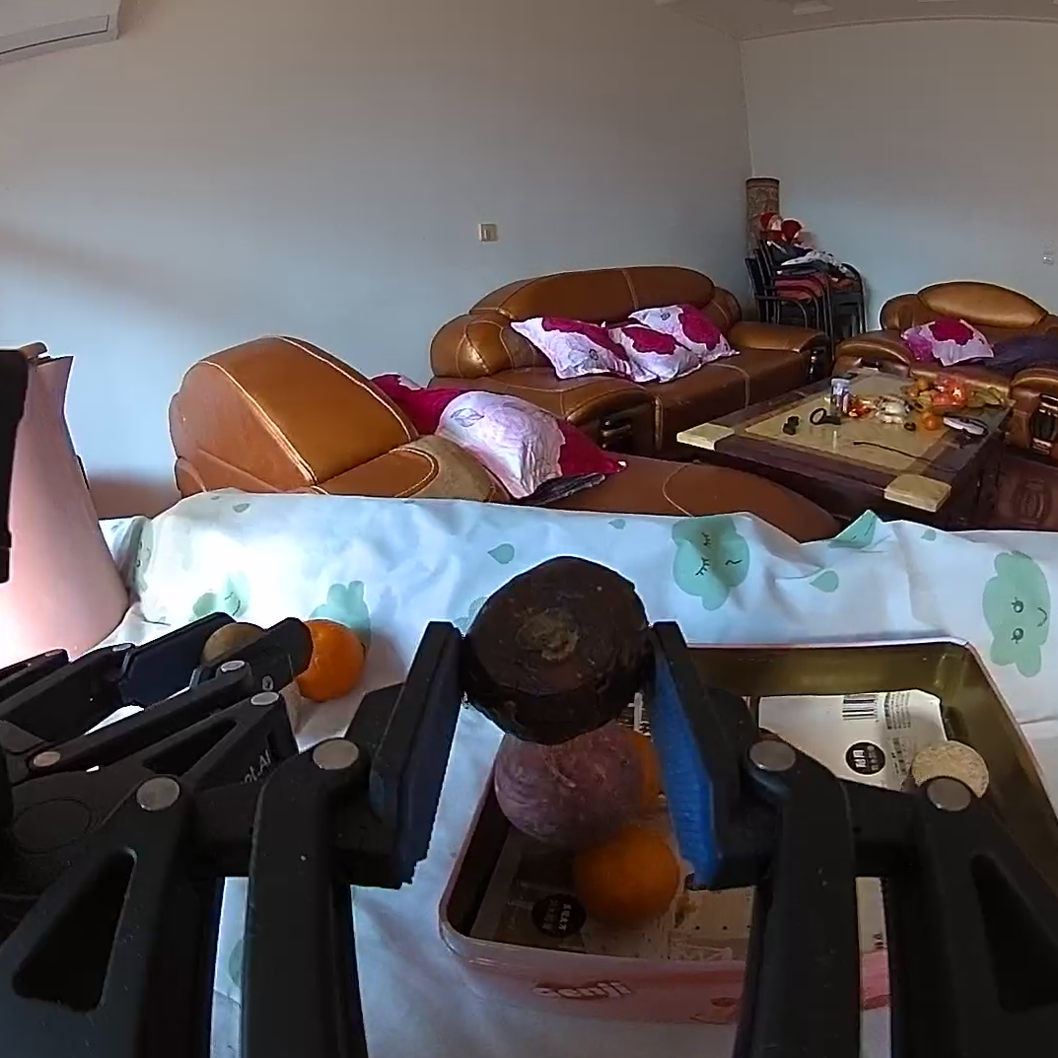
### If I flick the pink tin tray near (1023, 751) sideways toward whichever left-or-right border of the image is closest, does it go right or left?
right

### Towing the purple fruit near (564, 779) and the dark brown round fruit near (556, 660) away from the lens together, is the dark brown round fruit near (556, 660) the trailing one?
yes

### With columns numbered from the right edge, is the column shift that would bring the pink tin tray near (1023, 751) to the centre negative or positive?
positive

